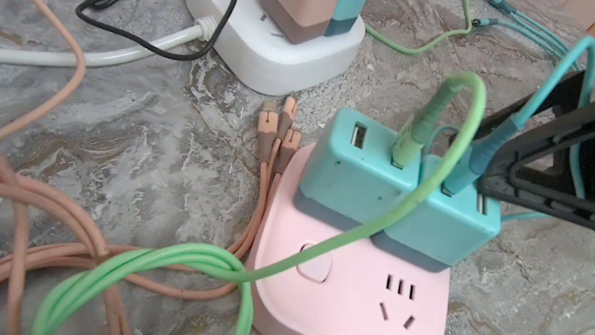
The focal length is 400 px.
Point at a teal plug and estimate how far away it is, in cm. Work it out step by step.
Pixel: (454, 223)
Endpoints: (403, 259), (486, 198)
Size in pixels = √((486 - 403)² + (259 - 198)²) = 103 px
Physical size ≈ 4.8 cm
Distance from the camera = focal length · physical size / size in pixels = 400 · 4.8 / 103 = 18.6 cm
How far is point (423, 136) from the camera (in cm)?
15.2
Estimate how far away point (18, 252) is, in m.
0.131
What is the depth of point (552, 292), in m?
0.278
